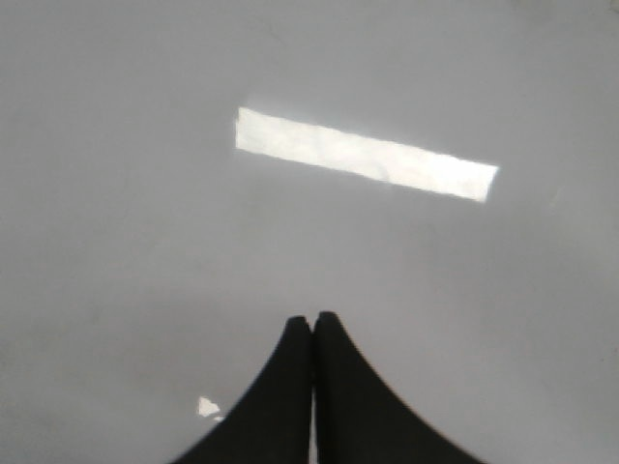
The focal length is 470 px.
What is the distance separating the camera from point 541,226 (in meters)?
0.22

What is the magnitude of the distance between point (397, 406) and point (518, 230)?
0.578 ft

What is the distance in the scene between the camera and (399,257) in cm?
22.7

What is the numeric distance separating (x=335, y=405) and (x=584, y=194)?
0.20 m

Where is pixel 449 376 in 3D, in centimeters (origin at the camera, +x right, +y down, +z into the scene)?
(6.1, 6.9, 21.4)

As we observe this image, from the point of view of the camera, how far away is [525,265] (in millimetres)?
226

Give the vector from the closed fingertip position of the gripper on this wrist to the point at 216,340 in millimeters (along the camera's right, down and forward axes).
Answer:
(-45, 22, 100)

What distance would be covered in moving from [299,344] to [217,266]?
0.458ft

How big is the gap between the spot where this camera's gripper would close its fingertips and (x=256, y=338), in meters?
0.11

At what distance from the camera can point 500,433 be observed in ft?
0.70

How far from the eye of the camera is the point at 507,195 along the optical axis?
0.23 meters

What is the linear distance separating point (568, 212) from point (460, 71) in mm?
84

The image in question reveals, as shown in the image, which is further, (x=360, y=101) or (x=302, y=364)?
(x=360, y=101)

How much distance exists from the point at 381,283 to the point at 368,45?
0.12 meters

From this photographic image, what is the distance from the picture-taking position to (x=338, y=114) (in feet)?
0.79

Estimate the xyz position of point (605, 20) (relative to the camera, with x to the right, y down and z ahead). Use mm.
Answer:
(147, -101, 239)

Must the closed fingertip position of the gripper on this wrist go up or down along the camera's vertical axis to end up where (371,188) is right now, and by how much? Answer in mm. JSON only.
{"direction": "up", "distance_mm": 48}

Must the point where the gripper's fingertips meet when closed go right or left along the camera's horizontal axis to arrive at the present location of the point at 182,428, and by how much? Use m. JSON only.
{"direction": "left", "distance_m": 0.057}

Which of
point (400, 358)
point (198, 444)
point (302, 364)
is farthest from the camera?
point (400, 358)

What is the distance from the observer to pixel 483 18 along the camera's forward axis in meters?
0.24

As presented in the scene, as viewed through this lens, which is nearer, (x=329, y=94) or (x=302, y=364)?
(x=302, y=364)

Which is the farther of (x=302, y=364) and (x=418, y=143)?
(x=418, y=143)

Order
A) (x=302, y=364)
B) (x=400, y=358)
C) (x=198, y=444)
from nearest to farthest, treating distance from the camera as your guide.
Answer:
1. (x=198, y=444)
2. (x=302, y=364)
3. (x=400, y=358)

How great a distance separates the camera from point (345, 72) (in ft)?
0.80

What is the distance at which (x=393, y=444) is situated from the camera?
64 mm

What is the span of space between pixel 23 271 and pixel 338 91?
0.569 feet

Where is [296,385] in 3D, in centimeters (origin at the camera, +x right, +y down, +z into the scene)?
(-0.3, 2.8, 8.2)
